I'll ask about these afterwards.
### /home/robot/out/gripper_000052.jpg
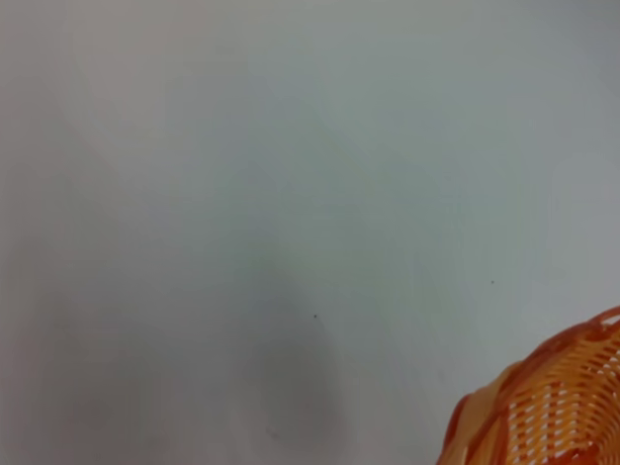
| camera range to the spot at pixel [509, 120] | 39.9 centimeters |
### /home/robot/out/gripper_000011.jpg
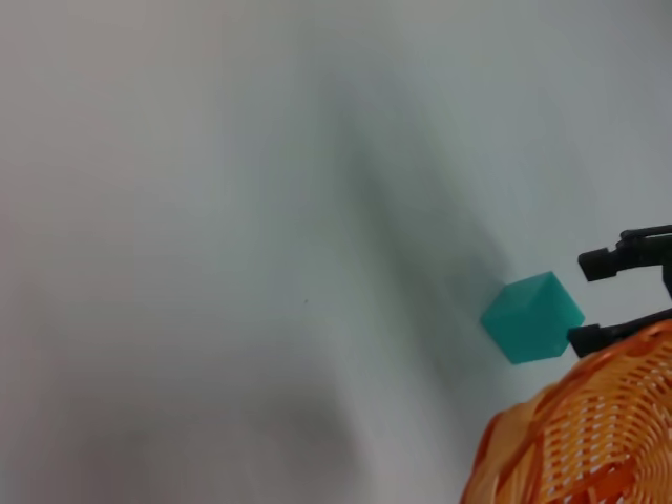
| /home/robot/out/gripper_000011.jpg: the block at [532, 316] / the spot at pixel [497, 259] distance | 4.7 centimeters |
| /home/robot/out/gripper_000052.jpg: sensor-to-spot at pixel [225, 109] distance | 32.6 centimeters |
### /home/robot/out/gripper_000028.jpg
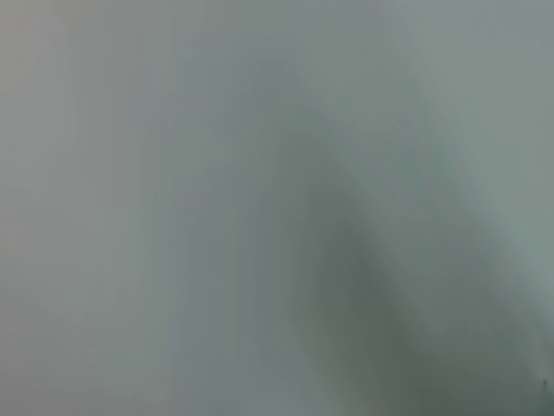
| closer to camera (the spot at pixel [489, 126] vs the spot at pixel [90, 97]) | The spot at pixel [90, 97] |
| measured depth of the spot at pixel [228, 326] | 33.6 centimeters |
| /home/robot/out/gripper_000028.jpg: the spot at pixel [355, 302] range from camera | 35.5 centimeters |
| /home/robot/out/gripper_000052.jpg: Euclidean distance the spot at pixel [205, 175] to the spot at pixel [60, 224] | 7.3 centimeters |
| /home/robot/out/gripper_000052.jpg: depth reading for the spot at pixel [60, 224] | 28.5 centimeters |
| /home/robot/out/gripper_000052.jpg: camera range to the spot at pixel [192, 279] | 30.4 centimeters |
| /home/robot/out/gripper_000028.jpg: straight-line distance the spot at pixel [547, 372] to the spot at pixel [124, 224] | 15.8 centimeters |
